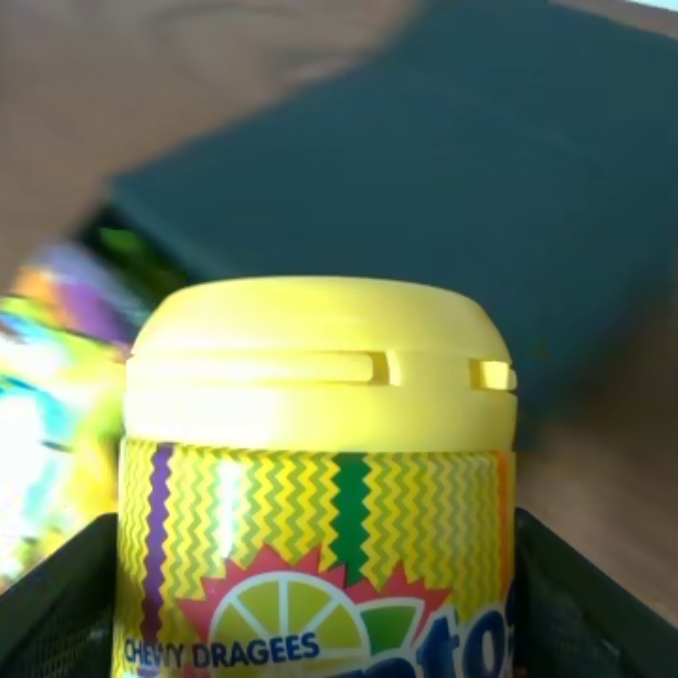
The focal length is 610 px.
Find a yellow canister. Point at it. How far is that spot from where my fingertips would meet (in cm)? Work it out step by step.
Where the fingertips would meet: at (300, 561), depth ≈ 9.5 cm
Yellow canister: at (317, 471), depth ≈ 6.3 cm
Forward = object depth - fingertip depth = 6.3 - 9.5 = -3.2 cm
Right of the fingertips ≈ 0.2 cm
Down from the fingertips ≈ -2.1 cm
Straight-line distance = √(forward² + right² + down²) = √((-3.2)² + 0.2² + (-2.1)²) = 3.8 cm
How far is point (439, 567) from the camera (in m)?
0.06
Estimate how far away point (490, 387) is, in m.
0.07
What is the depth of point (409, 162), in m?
0.32
